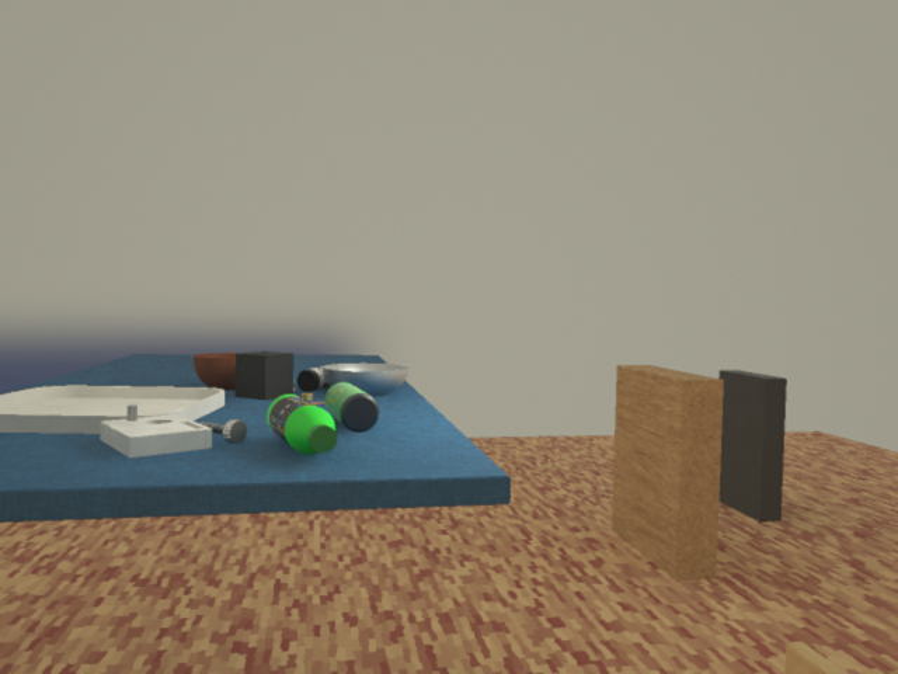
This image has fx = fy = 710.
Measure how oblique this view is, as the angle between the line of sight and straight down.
87°.
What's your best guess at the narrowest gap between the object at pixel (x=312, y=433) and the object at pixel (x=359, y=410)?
0.04 meters.
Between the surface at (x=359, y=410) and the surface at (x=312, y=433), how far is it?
0.19 meters.
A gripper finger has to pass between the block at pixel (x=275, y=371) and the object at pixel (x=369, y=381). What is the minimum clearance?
0.05 meters.
